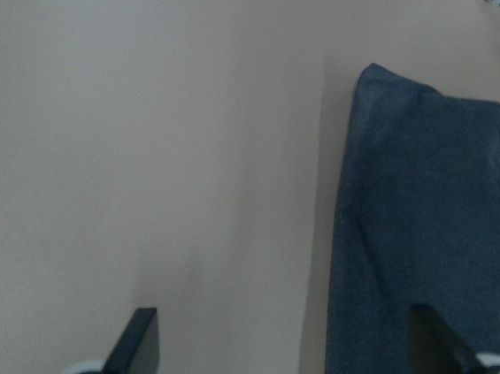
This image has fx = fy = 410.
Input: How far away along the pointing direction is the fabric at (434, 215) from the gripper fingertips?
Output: 11.4 cm
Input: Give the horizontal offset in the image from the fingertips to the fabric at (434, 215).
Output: right 11.0 cm
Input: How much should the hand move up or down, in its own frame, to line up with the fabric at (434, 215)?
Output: up 1.1 cm
